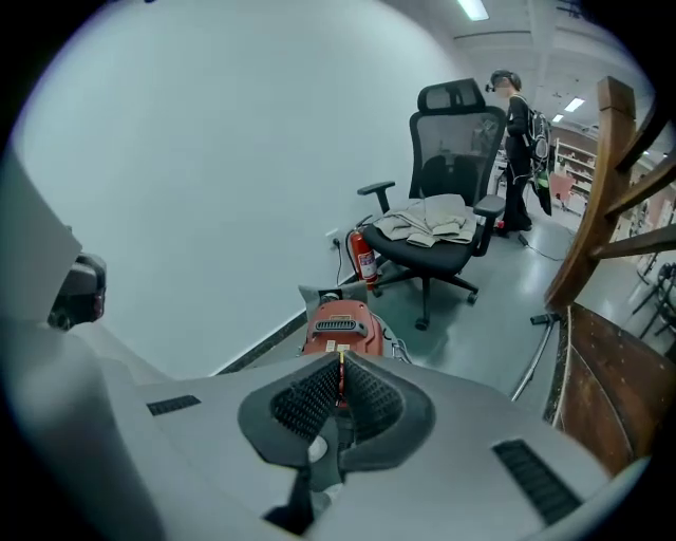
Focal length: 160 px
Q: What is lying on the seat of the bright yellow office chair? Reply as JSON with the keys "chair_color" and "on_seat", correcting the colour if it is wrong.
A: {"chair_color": "black, not bright yellow", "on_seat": "a light beige piece of fabric"}
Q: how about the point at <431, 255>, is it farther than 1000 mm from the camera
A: No.
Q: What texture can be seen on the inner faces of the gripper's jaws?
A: The inner faces of the jaws have a black, grid-like textured surface.
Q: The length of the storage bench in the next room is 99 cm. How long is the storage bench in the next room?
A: The storage bench in the next room is 99 cm long.
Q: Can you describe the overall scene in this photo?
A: The photo shows an indoor space with a pale wall on the left and a smooth greyish floor. A black office chair with some fabric on its seat stands near the wall, and a person in dark clothing is standing behind it. A curved wooden structure is on the right, and a gripper is in the foreground.
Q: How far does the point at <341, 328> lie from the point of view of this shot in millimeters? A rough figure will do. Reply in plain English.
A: Roughly 396 mm from the viewpoint.
